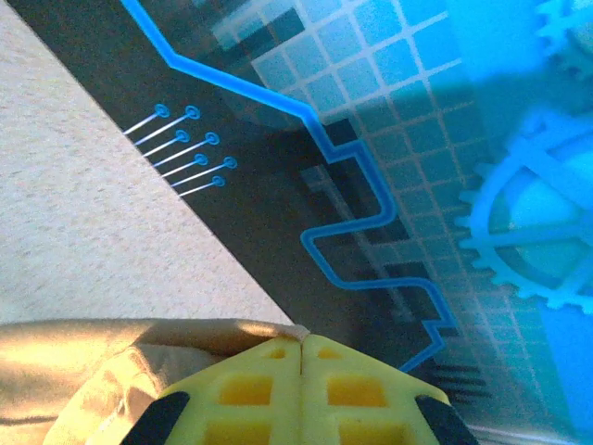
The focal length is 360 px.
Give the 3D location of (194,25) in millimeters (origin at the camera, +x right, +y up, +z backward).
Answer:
(-97, 187, -340)

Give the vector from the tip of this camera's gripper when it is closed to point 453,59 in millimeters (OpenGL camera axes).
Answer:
(125, 164, -193)

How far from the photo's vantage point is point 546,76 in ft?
0.893

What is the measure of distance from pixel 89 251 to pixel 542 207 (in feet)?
1.612

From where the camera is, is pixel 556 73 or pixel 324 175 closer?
pixel 556 73

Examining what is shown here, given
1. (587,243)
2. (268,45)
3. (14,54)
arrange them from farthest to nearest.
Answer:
(14,54), (587,243), (268,45)

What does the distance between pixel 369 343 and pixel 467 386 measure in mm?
189

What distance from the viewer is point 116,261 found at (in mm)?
443

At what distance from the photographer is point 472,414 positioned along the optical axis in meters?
0.707

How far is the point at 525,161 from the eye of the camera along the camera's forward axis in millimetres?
324

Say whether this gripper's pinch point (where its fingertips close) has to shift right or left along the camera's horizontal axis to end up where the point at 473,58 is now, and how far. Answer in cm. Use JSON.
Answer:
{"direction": "right", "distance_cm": 13.8}

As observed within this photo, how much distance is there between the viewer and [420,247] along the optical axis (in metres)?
0.445

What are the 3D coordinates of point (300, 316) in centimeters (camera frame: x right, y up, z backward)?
(0.8, -17.4, -66.6)

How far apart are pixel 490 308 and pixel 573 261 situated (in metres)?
0.126

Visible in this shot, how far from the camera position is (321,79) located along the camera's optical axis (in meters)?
0.335

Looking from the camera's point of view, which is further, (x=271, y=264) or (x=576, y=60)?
(x=271, y=264)

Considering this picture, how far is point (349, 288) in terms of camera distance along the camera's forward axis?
1.817 feet

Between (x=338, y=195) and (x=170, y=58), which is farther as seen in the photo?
(x=338, y=195)

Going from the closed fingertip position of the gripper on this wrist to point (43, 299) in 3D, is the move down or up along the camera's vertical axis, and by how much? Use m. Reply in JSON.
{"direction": "down", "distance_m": 0.048}

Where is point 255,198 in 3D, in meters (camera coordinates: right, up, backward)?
(-0.055, 0.031, -0.482)

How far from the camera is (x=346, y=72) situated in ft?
1.062

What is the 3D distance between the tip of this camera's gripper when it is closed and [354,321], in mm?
546

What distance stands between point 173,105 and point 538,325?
0.537m

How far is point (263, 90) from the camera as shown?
1.192 ft

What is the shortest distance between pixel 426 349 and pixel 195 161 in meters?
0.476

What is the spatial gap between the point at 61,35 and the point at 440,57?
1.323 feet

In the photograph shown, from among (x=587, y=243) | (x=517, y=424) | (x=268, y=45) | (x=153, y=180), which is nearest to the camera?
(x=268, y=45)
